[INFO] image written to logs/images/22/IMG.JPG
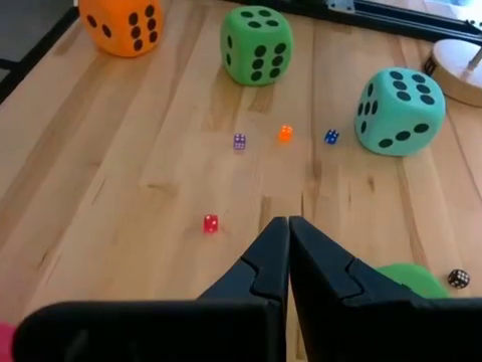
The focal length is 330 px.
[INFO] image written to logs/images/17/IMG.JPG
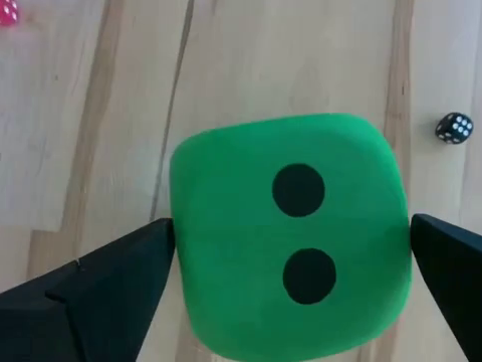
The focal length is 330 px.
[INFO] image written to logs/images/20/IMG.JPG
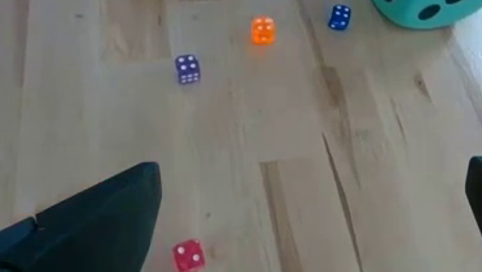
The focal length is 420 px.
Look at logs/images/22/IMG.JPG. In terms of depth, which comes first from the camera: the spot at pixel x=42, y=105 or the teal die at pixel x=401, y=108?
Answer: teal die at pixel x=401, y=108
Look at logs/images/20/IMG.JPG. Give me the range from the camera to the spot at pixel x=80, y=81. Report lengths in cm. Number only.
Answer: 26.8
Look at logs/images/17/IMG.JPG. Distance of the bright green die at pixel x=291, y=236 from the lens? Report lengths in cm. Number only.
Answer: 10.2
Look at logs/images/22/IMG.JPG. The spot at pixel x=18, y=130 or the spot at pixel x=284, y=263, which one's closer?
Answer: spot at pixel x=284, y=263
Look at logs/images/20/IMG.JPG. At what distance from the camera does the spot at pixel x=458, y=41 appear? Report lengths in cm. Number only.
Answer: 31.8
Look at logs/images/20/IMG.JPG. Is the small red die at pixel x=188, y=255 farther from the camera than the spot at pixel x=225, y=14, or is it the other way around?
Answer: spot at pixel x=225, y=14
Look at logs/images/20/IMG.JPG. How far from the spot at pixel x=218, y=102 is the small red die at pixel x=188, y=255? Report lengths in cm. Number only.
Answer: 9.7
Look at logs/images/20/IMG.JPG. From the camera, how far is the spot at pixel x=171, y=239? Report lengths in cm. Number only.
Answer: 23.3
